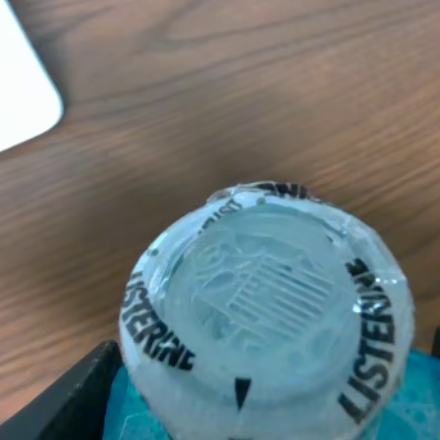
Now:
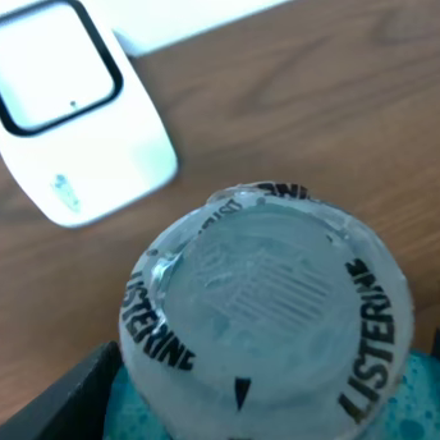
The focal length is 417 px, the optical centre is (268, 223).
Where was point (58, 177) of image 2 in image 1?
out of view
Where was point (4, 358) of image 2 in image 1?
out of view
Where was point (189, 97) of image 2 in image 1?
[87, 25]
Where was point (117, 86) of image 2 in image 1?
out of view
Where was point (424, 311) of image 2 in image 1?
hidden
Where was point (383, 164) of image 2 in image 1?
[302, 121]
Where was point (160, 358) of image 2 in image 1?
on the gripper
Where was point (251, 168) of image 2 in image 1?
[154, 116]
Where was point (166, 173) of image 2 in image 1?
[48, 117]
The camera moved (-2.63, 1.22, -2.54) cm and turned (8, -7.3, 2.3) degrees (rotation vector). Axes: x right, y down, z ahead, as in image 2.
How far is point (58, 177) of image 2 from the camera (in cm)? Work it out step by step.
Match in image 1: out of view, so can't triangulate
Depth by eye ≈ 23.5 cm
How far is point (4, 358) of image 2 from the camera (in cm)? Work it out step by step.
Match in image 1: out of view, so can't triangulate
Depth by eye ≈ 23.4 cm
